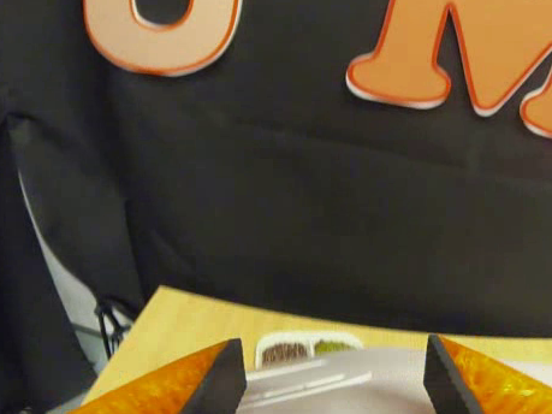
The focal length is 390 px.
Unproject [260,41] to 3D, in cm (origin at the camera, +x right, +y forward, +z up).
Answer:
(-2.5, 42.5, 22.5)

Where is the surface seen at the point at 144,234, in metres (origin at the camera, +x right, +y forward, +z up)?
(-0.257, 0.717, -0.061)

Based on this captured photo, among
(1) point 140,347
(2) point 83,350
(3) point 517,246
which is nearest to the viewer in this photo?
(3) point 517,246

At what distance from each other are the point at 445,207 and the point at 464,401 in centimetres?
40.2

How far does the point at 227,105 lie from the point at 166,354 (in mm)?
409

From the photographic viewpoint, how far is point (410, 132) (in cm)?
42.1

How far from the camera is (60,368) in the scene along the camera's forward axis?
899 mm

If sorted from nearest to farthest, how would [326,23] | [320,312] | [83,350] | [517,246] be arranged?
[326,23], [517,246], [320,312], [83,350]

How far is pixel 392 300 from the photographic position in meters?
0.561

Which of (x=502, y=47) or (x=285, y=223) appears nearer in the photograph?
(x=502, y=47)

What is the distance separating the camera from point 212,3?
413mm

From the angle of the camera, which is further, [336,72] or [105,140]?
[105,140]

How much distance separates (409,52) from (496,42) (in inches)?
3.90

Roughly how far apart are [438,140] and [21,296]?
2.997 ft

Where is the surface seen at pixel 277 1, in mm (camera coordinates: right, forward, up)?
(-7, 387, 268)

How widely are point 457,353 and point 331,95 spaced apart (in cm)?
37.3

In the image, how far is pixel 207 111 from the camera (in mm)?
509

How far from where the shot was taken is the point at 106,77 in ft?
1.790

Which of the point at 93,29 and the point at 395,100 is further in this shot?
the point at 93,29

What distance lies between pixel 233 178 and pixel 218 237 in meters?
0.129

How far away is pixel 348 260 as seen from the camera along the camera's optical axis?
0.549 meters

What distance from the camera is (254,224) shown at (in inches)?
22.68

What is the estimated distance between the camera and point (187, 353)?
1.698ft
